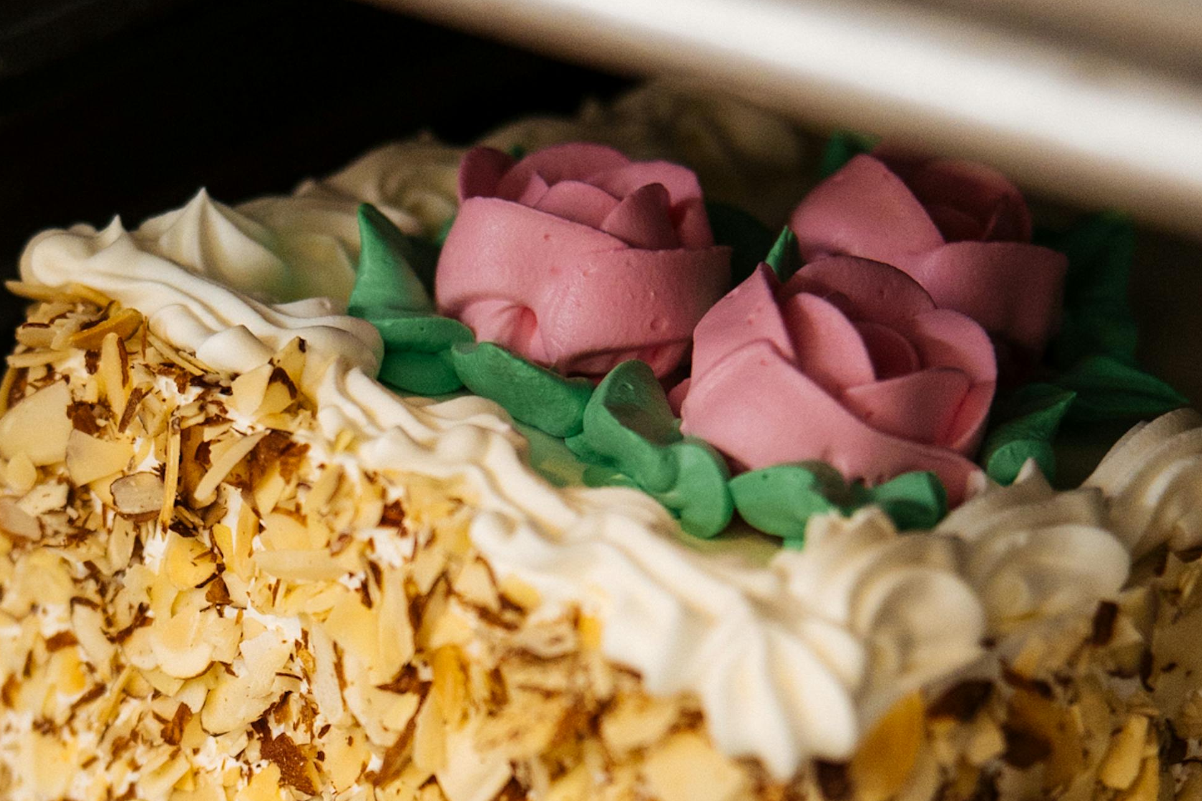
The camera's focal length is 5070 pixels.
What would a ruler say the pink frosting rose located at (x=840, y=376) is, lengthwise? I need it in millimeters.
Around 40 millimetres, longest side.
